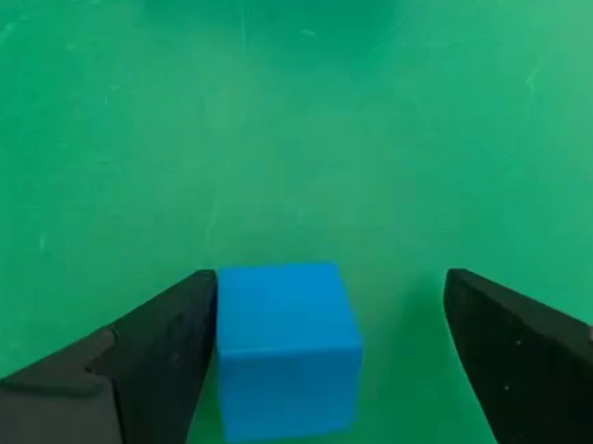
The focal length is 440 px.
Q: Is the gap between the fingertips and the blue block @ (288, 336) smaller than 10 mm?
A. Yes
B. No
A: B
